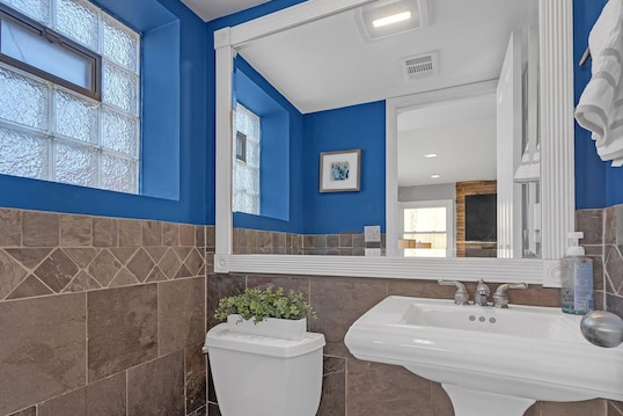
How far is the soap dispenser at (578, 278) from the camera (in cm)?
104.7
